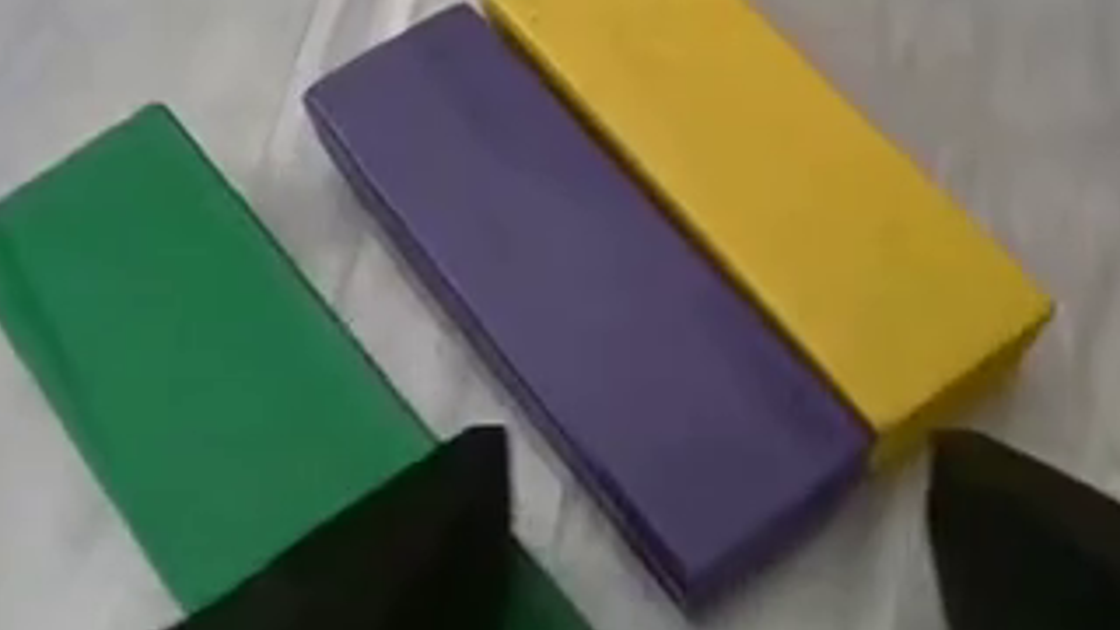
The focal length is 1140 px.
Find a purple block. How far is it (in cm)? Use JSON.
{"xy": [708, 439], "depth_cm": 11.9}
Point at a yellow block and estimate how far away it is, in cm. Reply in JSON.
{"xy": [880, 278], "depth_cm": 12.5}
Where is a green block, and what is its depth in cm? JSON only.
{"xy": [236, 418], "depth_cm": 12.0}
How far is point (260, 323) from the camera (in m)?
0.12
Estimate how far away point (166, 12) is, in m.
0.17
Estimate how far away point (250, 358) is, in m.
0.12
